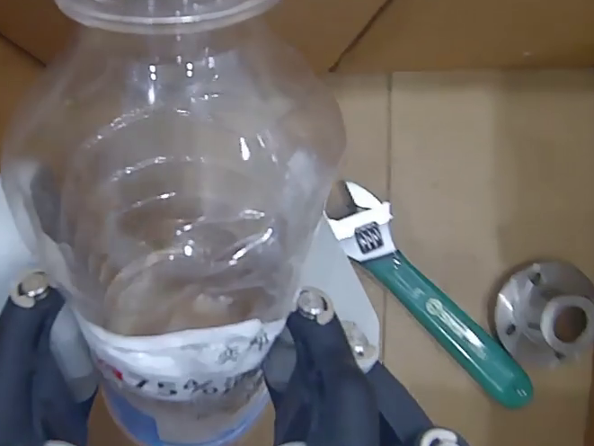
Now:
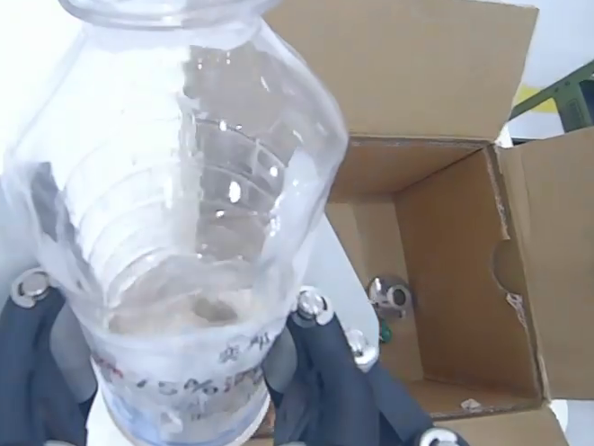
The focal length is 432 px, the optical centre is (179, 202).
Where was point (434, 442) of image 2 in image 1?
on the gripper
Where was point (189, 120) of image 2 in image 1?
moved
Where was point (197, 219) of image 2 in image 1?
moved
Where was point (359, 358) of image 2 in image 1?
on the gripper
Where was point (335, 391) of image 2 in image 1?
on the gripper
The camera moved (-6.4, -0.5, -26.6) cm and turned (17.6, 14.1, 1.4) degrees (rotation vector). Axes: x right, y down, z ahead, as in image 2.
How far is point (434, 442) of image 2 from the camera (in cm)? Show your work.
In image 1: it moves with the camera, so can't triangulate
Depth by eye ≈ 7.4 cm
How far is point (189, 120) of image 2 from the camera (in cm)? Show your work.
In image 1: it moved, so can't triangulate
Depth by eye ≈ 7.5 cm
